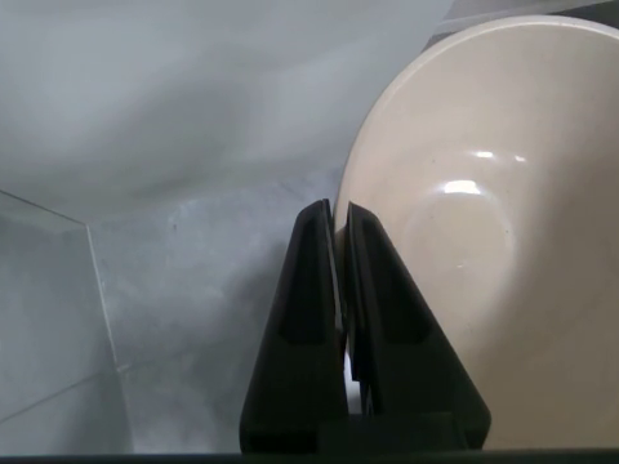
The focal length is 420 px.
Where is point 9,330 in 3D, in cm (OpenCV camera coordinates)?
(-29.2, 9.6, 40.3)

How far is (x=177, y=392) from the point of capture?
0.66m

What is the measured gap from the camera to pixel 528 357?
160 mm

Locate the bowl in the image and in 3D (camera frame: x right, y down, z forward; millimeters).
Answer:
(539,245), at (92, 5, 168)

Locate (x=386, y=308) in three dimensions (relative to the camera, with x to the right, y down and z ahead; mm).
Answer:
(16, 16, 85)

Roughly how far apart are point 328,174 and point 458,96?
0.60 m

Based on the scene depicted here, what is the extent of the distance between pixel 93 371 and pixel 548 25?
634mm

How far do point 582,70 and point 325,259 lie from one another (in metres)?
0.11

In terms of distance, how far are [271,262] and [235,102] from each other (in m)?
0.40

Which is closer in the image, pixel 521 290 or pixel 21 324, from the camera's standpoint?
pixel 521 290

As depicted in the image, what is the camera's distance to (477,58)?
12.7 centimetres

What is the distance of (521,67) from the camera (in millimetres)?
134

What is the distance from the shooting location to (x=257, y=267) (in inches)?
27.50

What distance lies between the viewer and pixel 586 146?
152mm

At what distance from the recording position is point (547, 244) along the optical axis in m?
0.17

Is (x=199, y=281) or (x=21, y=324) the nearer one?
(x=21, y=324)

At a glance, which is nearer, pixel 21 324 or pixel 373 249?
pixel 373 249

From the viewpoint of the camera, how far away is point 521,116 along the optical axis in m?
0.15
